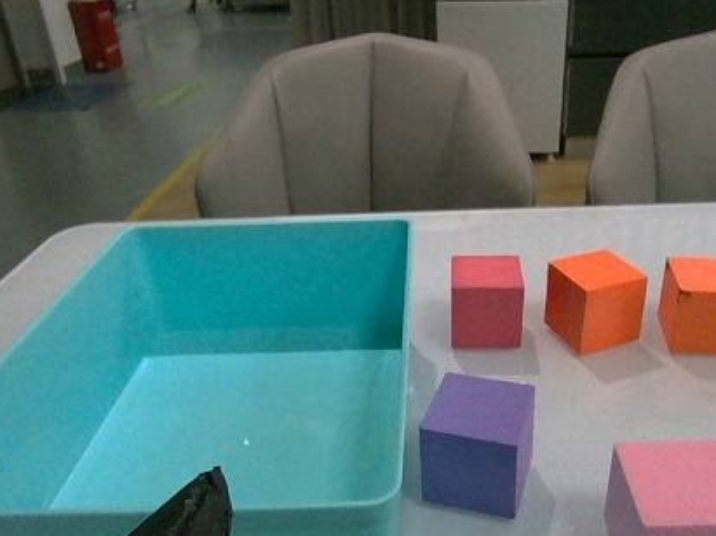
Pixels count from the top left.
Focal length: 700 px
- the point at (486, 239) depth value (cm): 78.3
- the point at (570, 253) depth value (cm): 73.4
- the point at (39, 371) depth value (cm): 45.4
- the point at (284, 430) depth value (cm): 50.7
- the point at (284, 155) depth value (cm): 108.8
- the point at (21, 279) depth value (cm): 77.7
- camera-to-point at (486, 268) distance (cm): 57.4
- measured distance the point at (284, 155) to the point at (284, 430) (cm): 65.1
